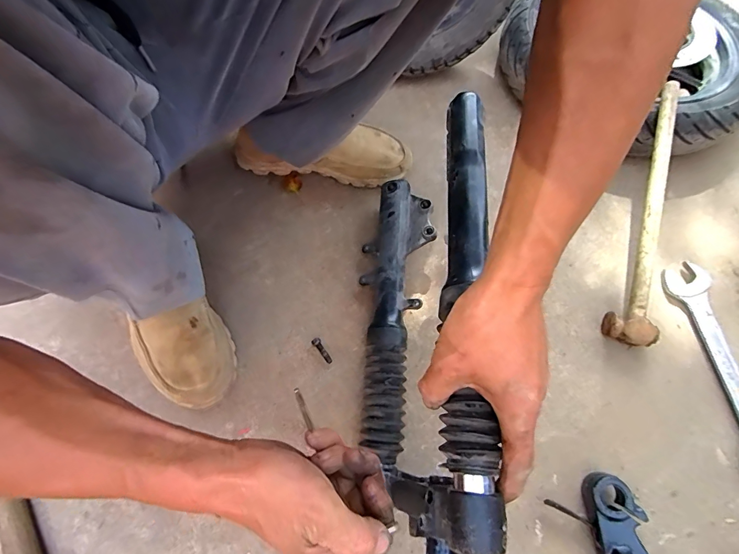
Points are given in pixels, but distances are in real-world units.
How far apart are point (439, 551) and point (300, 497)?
0.18 metres

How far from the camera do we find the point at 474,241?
343 mm

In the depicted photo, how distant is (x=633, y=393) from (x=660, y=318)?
12.9cm

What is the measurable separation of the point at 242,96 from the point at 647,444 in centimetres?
59.6

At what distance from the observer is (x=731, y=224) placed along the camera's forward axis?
0.59m

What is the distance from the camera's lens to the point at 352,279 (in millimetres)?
545

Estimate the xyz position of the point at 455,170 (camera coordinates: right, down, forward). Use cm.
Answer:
(8.5, -10.6, 37.5)

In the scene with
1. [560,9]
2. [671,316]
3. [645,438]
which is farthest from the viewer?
[671,316]

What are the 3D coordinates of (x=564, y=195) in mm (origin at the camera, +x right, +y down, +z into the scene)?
(116, -49, 226)

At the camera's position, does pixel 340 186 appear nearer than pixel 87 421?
No

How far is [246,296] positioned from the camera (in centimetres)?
53.1

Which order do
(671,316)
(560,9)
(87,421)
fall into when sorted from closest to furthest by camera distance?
(560,9)
(87,421)
(671,316)

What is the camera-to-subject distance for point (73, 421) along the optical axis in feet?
0.79

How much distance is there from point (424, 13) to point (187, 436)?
0.38 meters

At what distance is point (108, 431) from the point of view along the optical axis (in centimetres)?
24.3

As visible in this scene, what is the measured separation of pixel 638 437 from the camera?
0.45 meters

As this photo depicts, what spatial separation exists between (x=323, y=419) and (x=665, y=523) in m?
0.40

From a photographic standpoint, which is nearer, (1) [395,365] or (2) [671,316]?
(1) [395,365]

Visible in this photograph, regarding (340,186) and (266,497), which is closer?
(266,497)

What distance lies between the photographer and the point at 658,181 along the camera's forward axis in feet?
1.76

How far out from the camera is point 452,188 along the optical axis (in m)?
0.38

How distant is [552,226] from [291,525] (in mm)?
241

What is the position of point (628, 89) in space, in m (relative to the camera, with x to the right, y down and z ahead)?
(0.140, -0.101, 0.205)
